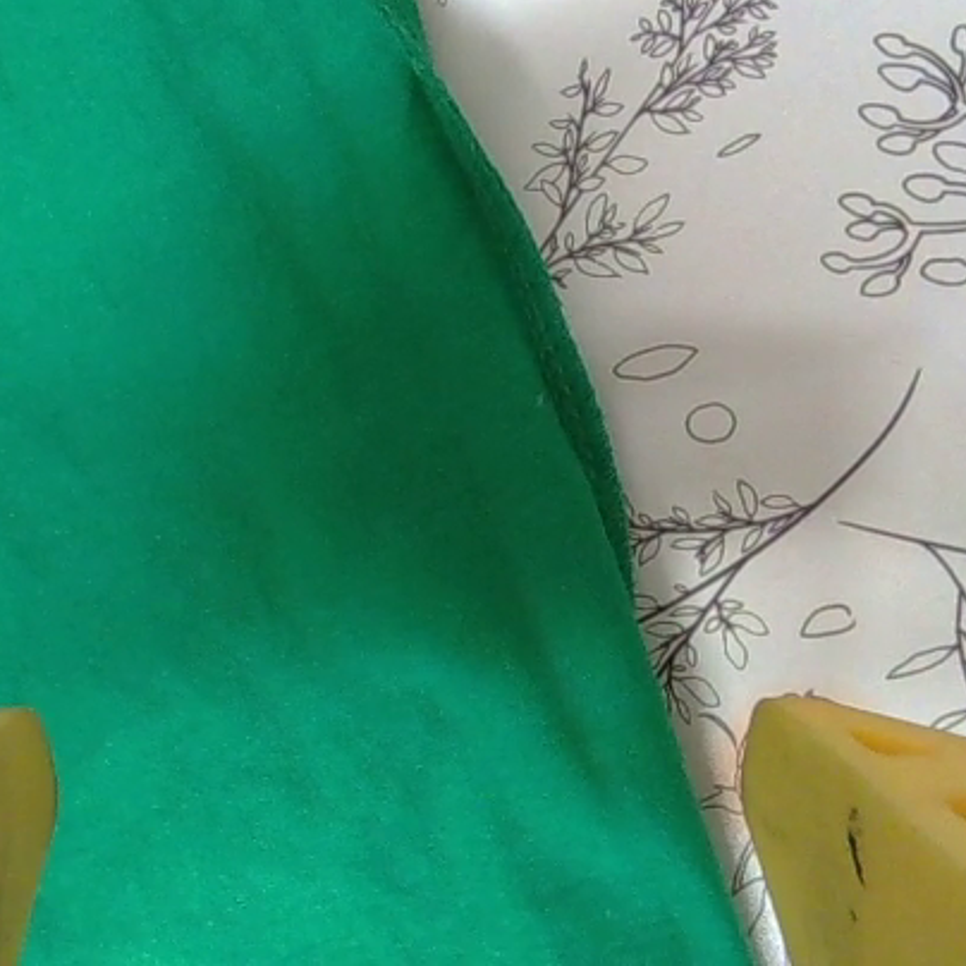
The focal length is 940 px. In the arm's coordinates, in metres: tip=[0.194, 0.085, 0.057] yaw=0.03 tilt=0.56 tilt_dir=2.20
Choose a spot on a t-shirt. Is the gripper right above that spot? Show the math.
T-shirt: pixel (94, 297)
Going straight down, the gripper lands at: (496, 644)
Error right in the image ≈ -0.066 m
Error up in the image ≈ 0.054 m
Image right, in the arm's axes = (cos(yaw), sin(yaw)) = (cos(0.03), sin(0.03)) = (1.000, 0.030)
Image up, in the arm's axes = (-sin(yaw), cos(yaw)) = (-0.030, 1.000)
Move = error right × image right + error up × image up = -0.066 × (1.000, 0.030) + 0.054 × (-0.030, 1.000) = (-0.068, 0.052) m
Target = tip + move = (0.194, 0.085) + (-0.068, 0.052) = (0.126, 0.137) m
Distance to move = √((-0.068)² + 0.052²) = 0.086 m
Lined up (within 0.02 m)? 0.086 ≥ 0.02, so no
